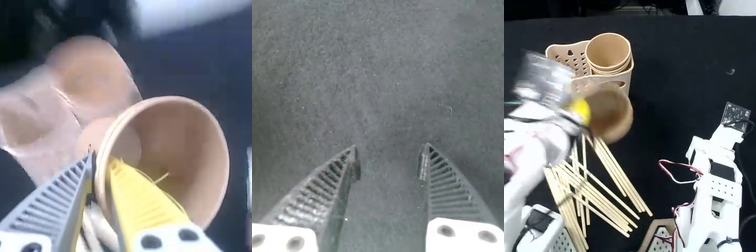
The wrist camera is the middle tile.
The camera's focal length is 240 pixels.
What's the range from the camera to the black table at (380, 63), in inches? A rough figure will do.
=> 6 in
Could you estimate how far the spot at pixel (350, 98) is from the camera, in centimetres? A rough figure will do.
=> 16 cm
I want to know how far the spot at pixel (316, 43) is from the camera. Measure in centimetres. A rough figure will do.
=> 17 cm
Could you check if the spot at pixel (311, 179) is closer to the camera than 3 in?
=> Nope
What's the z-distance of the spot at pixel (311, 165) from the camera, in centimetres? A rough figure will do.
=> 16 cm
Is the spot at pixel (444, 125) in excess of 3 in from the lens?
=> Yep
